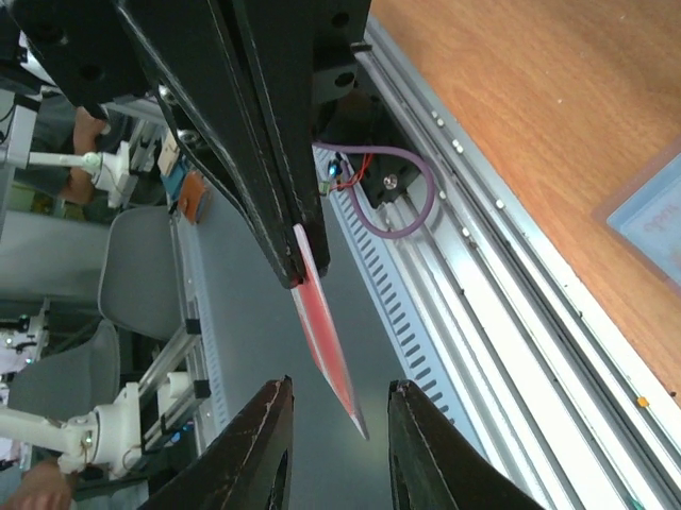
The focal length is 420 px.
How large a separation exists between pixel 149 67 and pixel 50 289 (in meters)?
2.570

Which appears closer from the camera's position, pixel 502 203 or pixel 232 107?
pixel 232 107

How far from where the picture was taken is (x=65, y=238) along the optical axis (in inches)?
83.69

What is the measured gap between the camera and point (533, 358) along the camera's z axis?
291 mm

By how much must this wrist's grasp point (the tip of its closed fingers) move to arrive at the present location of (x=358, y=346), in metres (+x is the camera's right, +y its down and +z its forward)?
(0.020, 0.063, 0.331)

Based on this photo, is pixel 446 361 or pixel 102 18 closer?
pixel 102 18

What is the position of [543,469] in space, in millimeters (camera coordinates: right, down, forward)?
(137, 145, 276)

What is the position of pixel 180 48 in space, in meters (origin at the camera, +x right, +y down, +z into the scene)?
(-0.036, -0.047, 0.095)

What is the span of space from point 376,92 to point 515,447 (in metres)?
0.352

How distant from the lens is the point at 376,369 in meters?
0.402

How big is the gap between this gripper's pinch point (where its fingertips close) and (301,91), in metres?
0.074

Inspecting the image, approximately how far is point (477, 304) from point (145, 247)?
0.768 m

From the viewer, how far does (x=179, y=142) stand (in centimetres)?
14.1

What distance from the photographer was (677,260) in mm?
229

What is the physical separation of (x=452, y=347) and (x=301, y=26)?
0.962ft

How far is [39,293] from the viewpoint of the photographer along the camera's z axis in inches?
85.77

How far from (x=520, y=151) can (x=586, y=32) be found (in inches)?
3.56

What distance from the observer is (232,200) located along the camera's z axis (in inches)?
5.18

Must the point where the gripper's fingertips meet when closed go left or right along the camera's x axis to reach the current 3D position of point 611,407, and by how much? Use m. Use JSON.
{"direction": "right", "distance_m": 0.170}

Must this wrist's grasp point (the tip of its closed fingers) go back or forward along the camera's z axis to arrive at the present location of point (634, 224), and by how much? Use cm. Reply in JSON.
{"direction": "forward", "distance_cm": 15.1}

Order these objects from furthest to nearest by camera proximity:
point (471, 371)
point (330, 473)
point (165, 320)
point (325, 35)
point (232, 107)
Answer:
point (165, 320) → point (330, 473) → point (471, 371) → point (325, 35) → point (232, 107)

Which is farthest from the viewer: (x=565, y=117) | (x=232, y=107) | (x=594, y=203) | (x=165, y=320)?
(x=165, y=320)

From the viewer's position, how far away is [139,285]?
2.836 ft

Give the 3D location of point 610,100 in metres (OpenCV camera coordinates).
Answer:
(0.182, -0.101, 0.276)

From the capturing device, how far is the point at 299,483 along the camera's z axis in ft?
1.528

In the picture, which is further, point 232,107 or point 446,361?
point 446,361

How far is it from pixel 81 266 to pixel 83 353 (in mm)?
798
